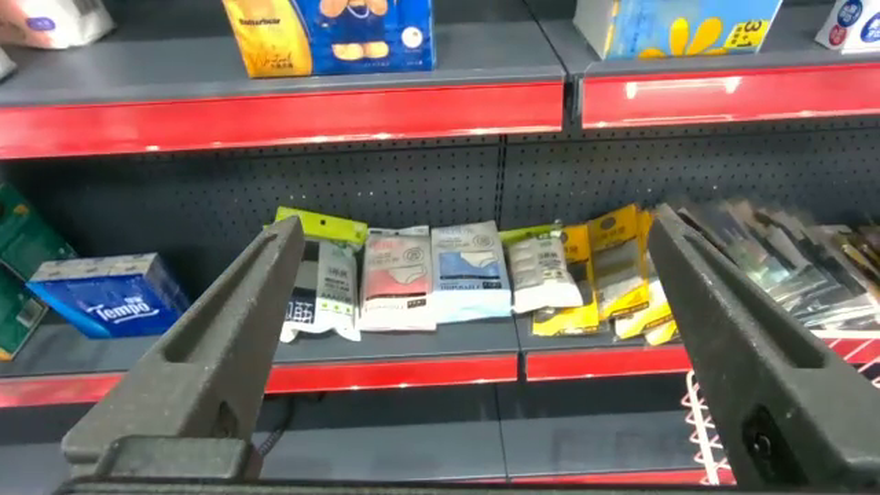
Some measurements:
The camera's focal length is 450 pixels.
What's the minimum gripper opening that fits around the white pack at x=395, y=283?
Around 113 mm across.
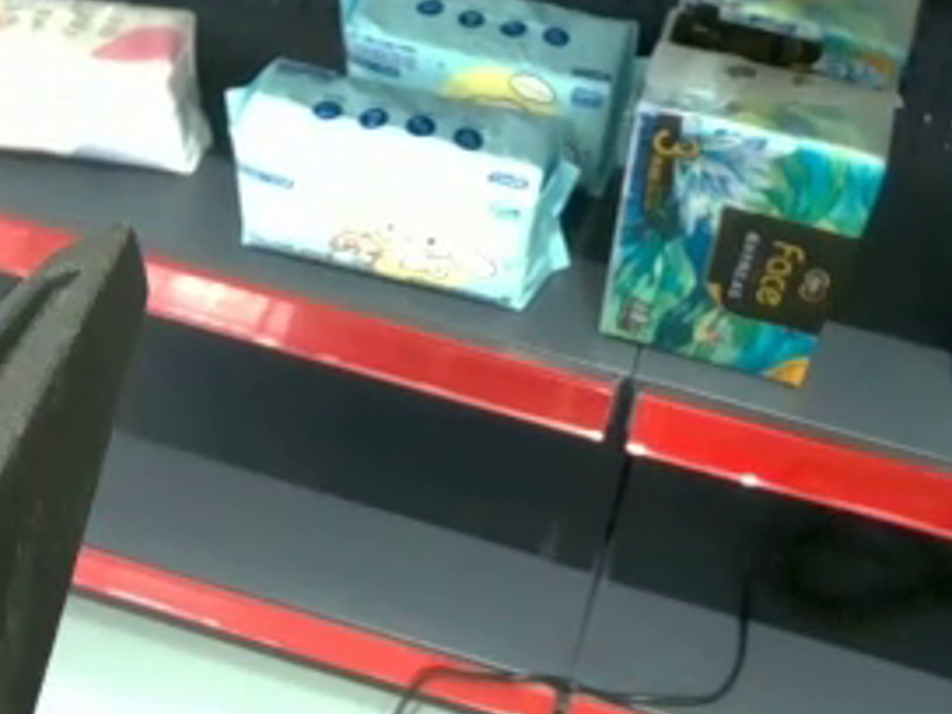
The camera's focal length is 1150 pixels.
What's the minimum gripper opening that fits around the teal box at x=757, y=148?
Around 128 mm across.
